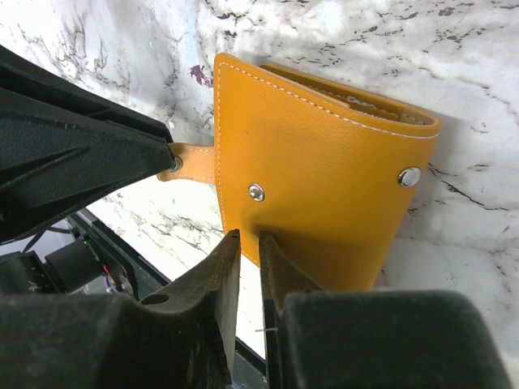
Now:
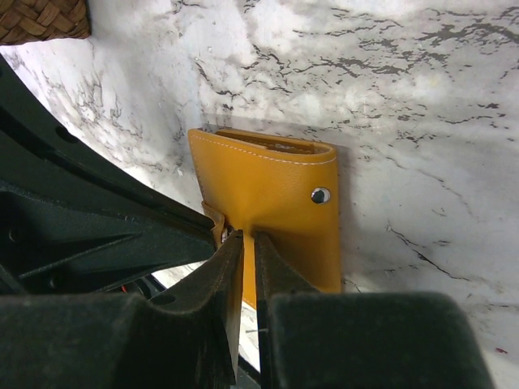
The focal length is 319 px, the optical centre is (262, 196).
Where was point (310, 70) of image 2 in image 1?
out of view
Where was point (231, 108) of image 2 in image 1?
[234, 34]
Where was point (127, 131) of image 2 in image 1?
[113, 83]
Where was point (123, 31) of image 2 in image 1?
out of view
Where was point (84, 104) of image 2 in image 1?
[65, 57]
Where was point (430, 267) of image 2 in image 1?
[461, 200]
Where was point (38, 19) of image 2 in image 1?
out of view
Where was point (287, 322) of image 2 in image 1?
on the gripper
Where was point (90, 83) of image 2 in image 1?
[72, 30]
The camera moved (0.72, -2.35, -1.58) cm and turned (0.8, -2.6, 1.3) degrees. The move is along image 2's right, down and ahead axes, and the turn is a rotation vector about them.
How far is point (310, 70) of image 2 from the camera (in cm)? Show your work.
In image 1: out of view, so can't triangulate
Estimated depth ≈ 10.9 cm
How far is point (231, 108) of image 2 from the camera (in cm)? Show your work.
In image 1: (234, 34)
Lens distortion: small
Corrected for the turn = (234, 34) rotated by (-0.8, 2.6, -1.3) degrees = (245, 41)
Parallax in y = 41 - 108 = -67 px
Pixels from centre = 41 - 196 = -155 px
Depth = (focal length * move down - pixels from centre * move ahead) / parallax = (319 * (-2.35) - (-155) * (-1.58)) / (-67) = (-749.65 - 244.9) / (-67) = -994.55 / (-67) = 14.8 cm
